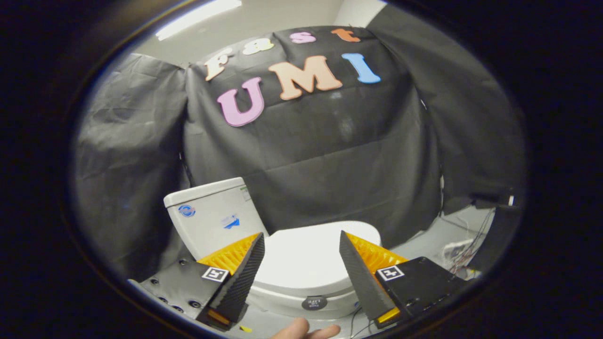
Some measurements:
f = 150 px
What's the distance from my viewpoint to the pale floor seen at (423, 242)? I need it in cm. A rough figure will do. roughly 58 centimetres
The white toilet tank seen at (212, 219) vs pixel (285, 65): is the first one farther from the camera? no
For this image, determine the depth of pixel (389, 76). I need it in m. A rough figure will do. roughly 0.65 metres
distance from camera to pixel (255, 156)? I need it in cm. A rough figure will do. roughly 76 centimetres
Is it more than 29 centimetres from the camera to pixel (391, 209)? yes
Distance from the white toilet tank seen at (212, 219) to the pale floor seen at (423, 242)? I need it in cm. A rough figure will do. roughly 99 centimetres
